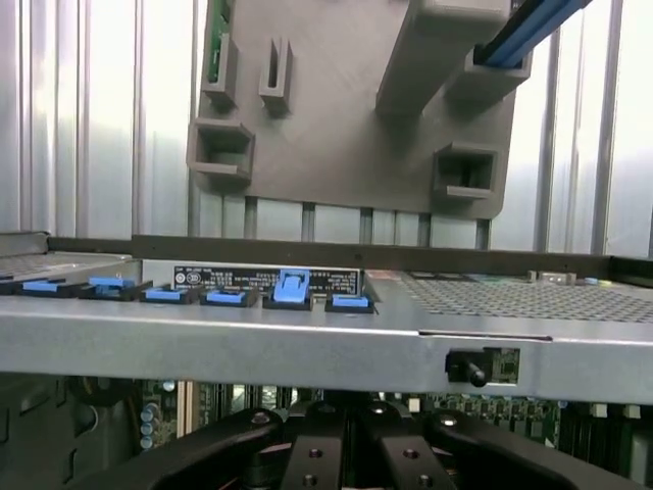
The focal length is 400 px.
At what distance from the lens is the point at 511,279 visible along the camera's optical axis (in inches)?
9.52

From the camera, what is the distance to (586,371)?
10.6 cm

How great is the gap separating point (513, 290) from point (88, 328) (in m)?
0.18

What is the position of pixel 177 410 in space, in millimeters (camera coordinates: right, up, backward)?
(-96, -105, -259)

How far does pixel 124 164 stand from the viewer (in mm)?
270

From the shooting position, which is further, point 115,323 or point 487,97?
point 487,97

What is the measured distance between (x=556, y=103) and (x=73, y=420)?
34.7 centimetres

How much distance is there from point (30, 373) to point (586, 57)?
34.1cm

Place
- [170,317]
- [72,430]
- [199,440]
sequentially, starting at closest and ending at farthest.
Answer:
[199,440], [170,317], [72,430]

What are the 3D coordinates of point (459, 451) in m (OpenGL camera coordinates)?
(0.032, -0.048, -0.094)

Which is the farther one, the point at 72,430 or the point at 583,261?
the point at 583,261

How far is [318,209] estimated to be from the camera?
0.27 m

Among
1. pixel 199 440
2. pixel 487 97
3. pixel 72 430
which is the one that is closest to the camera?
pixel 199 440

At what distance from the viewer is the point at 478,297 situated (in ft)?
0.56

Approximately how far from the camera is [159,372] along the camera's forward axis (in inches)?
4.24

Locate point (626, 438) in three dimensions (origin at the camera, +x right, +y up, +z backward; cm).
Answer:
(19.4, -12.2, -25.6)

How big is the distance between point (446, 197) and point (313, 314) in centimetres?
15.4

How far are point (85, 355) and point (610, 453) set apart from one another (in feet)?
1.01

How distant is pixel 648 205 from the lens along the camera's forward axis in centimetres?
26.9

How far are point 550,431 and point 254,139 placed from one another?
0.885 feet

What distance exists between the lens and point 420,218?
0.27m

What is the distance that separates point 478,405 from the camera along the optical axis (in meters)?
0.26
